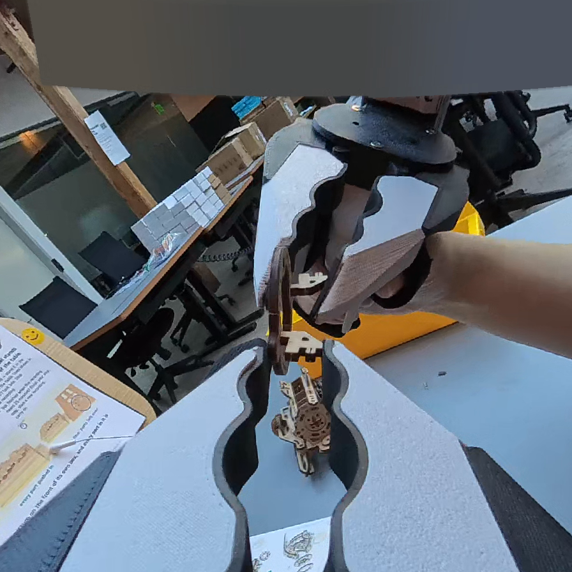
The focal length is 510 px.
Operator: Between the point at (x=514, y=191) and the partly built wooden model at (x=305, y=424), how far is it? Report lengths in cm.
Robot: 269.0 cm
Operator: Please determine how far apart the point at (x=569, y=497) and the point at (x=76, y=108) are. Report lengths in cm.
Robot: 519.9 cm
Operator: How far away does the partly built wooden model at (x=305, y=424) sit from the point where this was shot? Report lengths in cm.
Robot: 55.0 cm
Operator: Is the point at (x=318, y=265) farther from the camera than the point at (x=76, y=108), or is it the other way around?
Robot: the point at (x=76, y=108)
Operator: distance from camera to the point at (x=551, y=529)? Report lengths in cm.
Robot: 7.1 cm
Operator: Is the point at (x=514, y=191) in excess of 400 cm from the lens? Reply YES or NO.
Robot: NO
